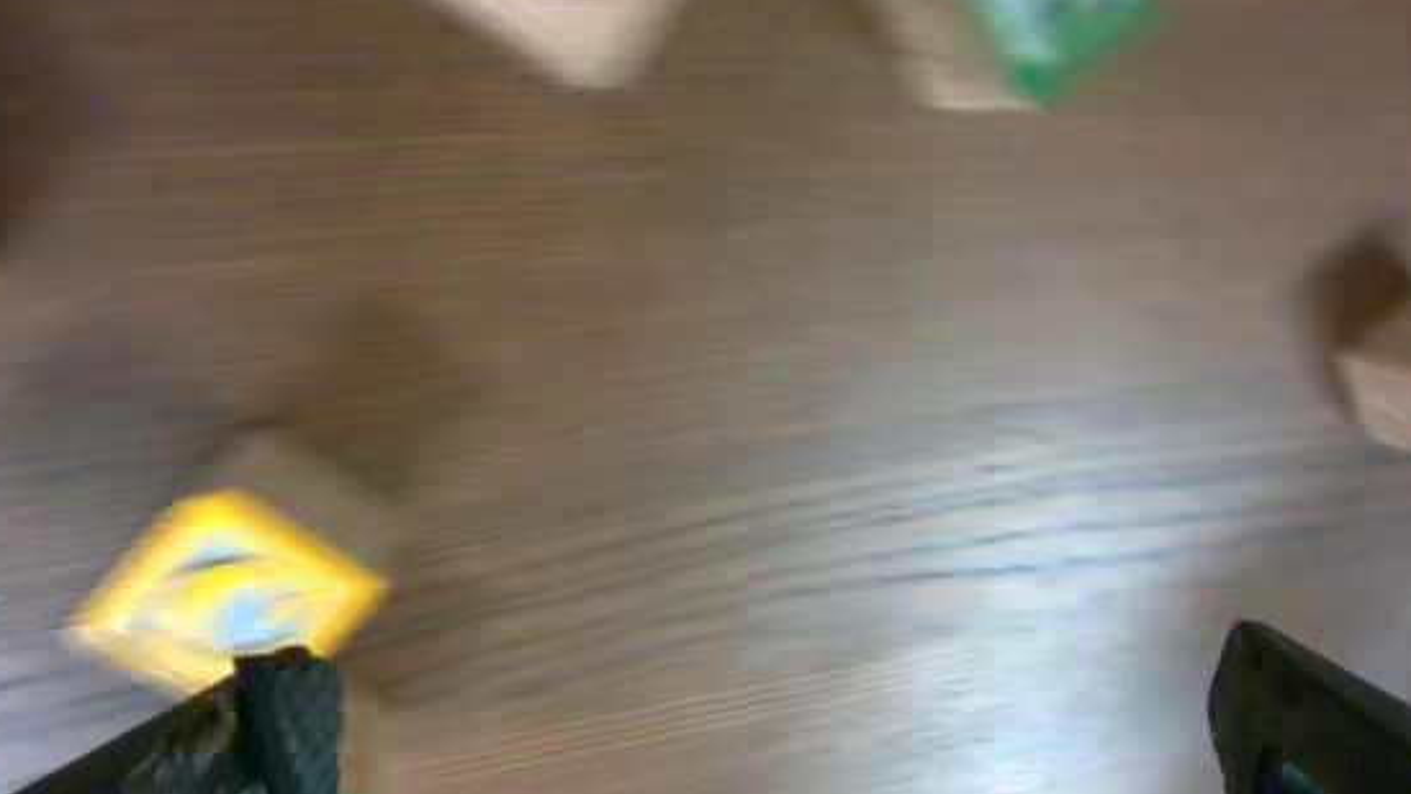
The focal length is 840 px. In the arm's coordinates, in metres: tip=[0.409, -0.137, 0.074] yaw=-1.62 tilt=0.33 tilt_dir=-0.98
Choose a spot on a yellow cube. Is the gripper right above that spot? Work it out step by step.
Yellow cube: pixel (230, 594)
Going straight down, the gripper lands at: (636, 455)
Gap right in the picture ≈ -0.069 m
Gap up in the picture ≈ -0.007 m
Picture right, in the arm's axes = (cos(yaw), sin(yaw)) = (cos(-1.62), sin(-1.62)) = (-0.049, -0.999)
Picture up, in the arm's axes = (-sin(yaw), cos(yaw)) = (0.999, -0.049)
Move = gap right × picture right + gap up × picture up = -0.069 × (-0.049, -0.999) + (-0.007) × (0.999, -0.049) = (-0.004, 0.069) m
Target = tip + move = (0.409, -0.137) + (-0.004, 0.069) = (0.405, -0.068) m
Distance to move = √((-0.004)² + 0.069²) = 0.069 m
Lined up (within 0.02 m)? 0.069 ≥ 0.02, so no
